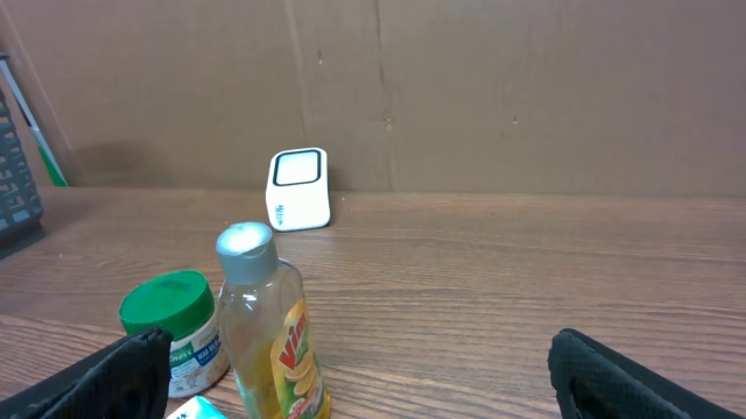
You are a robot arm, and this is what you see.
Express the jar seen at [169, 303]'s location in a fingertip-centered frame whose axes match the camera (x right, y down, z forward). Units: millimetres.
(-154, 39, 195)

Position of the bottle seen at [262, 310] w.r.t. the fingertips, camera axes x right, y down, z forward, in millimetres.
(-60, 23, 117)

